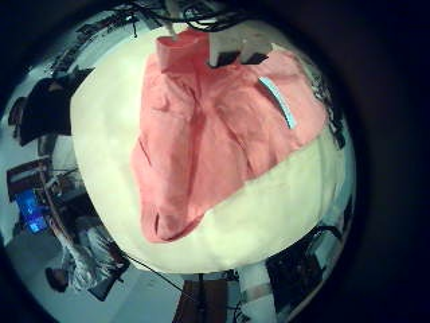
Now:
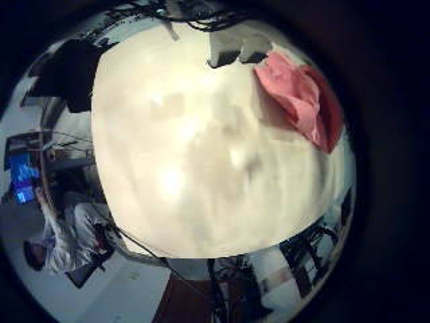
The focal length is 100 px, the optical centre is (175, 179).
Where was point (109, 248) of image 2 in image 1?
[125, 261]
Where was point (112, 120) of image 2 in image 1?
[96, 181]
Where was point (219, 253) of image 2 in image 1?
[203, 270]
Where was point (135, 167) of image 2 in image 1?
[123, 218]
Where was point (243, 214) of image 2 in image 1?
[213, 248]
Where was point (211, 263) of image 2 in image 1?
[201, 275]
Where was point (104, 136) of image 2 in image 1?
[95, 193]
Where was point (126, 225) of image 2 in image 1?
[130, 252]
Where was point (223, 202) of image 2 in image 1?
[193, 241]
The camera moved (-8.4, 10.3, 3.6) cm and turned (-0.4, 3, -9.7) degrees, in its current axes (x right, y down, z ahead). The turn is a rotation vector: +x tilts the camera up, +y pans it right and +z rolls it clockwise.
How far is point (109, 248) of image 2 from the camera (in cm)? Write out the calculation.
In image 1: (125, 261)
Lens distortion: too large to triangulate
Depth by eye ≈ 81.6 cm
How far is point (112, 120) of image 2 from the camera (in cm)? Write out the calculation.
In image 1: (96, 181)
Lens distortion: too large to triangulate
Depth by eye ≈ 18.8 cm
